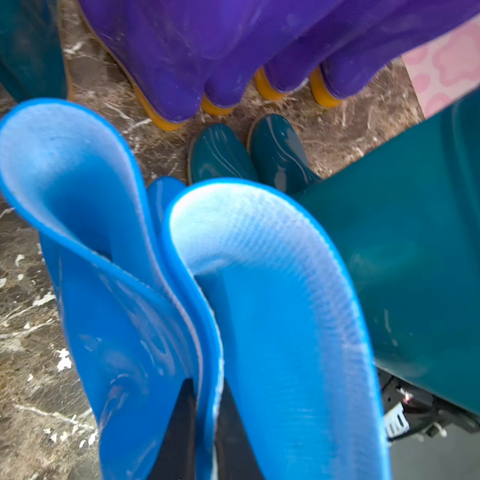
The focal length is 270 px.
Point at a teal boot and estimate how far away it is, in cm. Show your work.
Position in the image: (219, 157)
Edge pixels: (188, 154), (246, 152)
Apparent size = √((246 − 188)² + (154 − 152)²) = 58 px
True size ≈ 7.5 cm
Depth = focal length × true size / apparent size = 270 × 7.5 / 58 = 34.9 cm
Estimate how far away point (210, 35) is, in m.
0.198
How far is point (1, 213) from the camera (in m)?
0.304
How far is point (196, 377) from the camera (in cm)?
8.7
